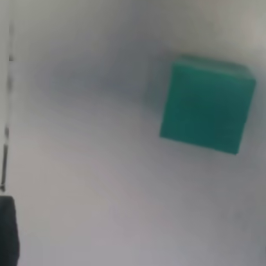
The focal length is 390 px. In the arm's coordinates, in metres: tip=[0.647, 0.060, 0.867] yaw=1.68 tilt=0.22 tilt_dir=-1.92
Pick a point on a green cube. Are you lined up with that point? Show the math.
Green cube: at (208, 104)
Where the gripper would land: (172, 127)
Gap right in the picture: about 0.016 m
Gap up in the picture: about 0.012 m
Picture right, in the arm's axes = (cos(yaw), sin(yaw)) = (cos(1.68), sin(1.68)) = (-0.109, 0.994)
Picture up, in the arm's axes = (-sin(yaw), cos(yaw)) = (-0.994, -0.109)
Move = gap right * picture right + gap up * picture up = 0.016 * (-0.109, 0.994) + 0.012 * (-0.994, -0.109) = (-0.014, 0.015) m
New position = tip + move = (0.647, 0.060) + (-0.014, 0.015) = (0.633, 0.075) m
Length of the move = sqrt((-0.014)^2 + 0.015^2) = 0.021 m
Lined up (within 0.02 m)? 0.021 >= 0.02, so no
